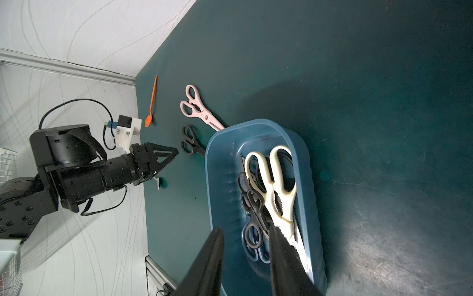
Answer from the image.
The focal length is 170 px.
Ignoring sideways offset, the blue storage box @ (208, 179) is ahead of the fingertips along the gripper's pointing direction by 16.2 centimetres.
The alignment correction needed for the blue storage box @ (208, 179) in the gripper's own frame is 5.2 centimetres to the left and 8.3 centimetres down.
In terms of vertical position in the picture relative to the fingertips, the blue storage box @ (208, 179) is further up.
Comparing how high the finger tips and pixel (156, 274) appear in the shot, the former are higher.
